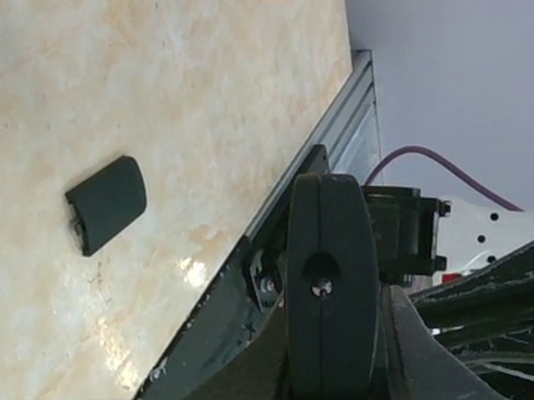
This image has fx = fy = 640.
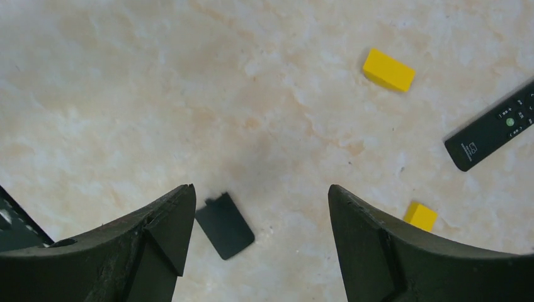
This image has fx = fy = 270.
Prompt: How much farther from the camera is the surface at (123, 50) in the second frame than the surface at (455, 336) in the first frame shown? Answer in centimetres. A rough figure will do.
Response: 7

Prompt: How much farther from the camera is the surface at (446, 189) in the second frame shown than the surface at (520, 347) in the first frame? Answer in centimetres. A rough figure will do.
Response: 12

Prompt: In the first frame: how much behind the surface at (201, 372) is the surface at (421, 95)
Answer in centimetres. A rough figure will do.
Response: 34

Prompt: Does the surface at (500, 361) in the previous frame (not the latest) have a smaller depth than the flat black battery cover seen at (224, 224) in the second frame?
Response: yes

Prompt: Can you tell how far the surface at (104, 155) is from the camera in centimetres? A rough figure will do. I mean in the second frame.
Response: 25

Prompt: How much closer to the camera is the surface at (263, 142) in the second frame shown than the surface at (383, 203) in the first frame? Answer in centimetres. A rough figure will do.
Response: 27

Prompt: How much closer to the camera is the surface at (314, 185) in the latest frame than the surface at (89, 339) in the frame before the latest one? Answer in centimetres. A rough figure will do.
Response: 10

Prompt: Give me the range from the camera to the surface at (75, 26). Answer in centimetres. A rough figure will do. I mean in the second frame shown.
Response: 25

